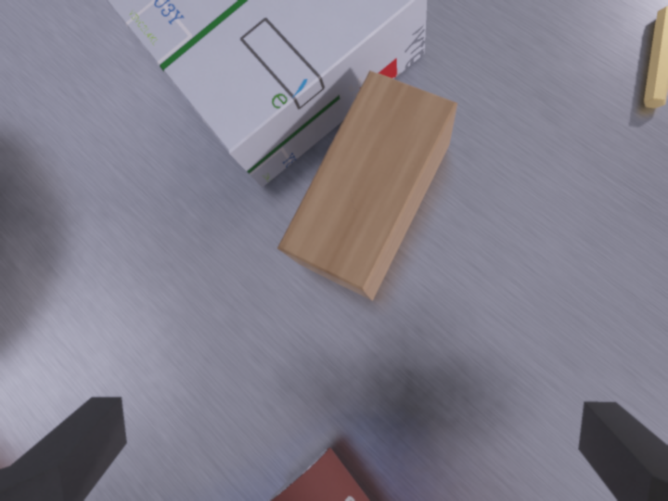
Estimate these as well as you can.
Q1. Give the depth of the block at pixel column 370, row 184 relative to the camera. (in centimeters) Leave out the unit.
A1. 18.1

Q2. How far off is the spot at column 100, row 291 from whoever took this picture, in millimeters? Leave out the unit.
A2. 236

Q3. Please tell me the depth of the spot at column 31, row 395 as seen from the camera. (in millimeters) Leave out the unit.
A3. 232

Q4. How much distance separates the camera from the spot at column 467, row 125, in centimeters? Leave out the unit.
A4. 22.3

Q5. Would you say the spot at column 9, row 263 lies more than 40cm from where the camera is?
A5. no

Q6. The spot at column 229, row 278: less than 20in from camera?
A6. yes

